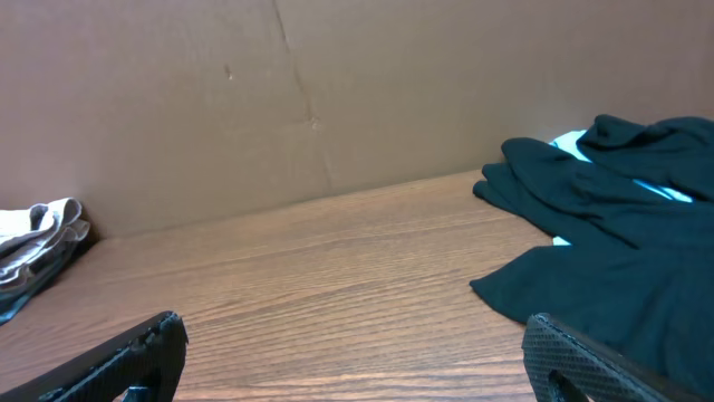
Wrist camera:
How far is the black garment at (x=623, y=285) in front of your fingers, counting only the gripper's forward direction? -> 17.4 cm.
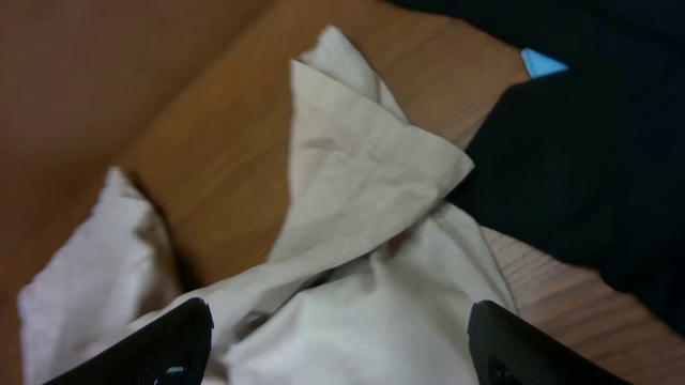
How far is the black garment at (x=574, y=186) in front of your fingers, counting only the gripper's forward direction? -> 11.5 cm.
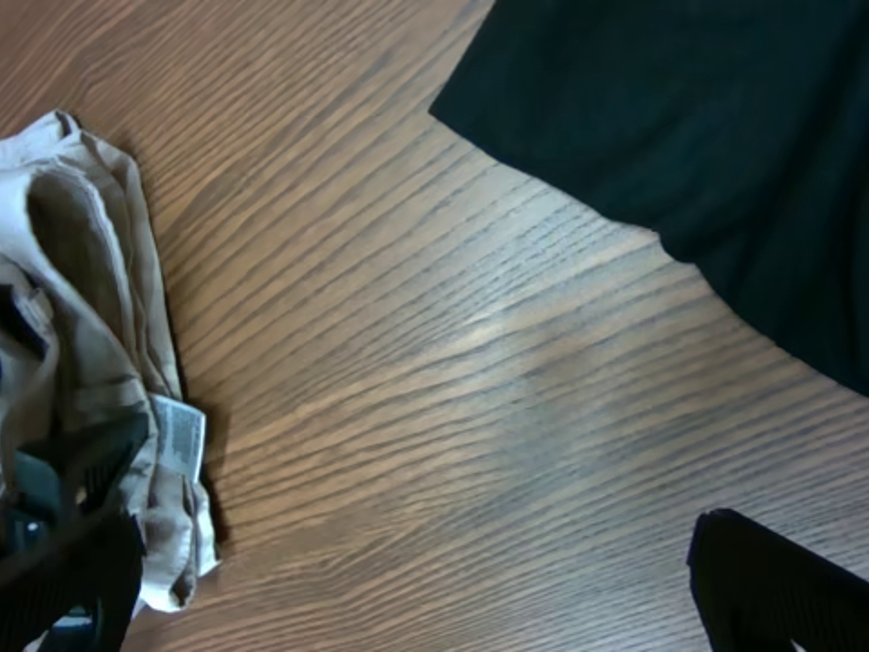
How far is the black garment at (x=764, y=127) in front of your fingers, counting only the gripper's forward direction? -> 13.5 cm.
